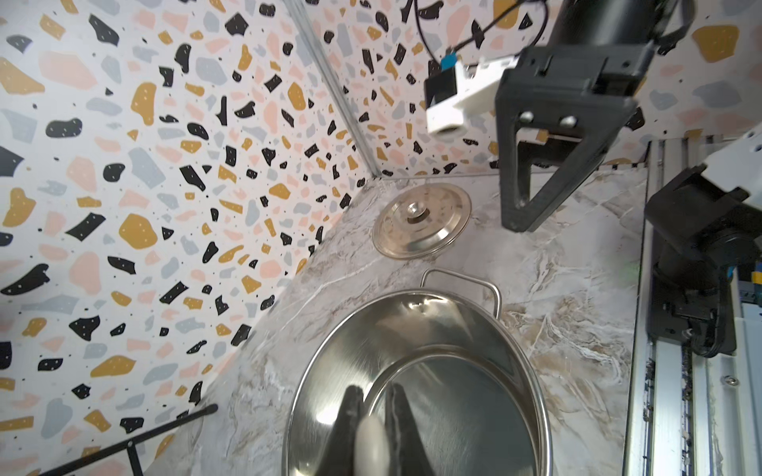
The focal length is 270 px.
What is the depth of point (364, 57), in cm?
70.9
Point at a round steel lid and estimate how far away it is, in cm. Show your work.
Pixel: (422, 222)
Opposite edges: (373, 242), (469, 199)
Apparent size = √((469 − 373)² + (242 − 199)²) = 105 px
Real size ≈ 25.6 cm
Distance = focal length × real size ÷ apparent size = 270 × 25.6 ÷ 105 = 65.8 cm
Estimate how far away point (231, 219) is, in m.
0.65
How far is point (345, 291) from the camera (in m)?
0.63
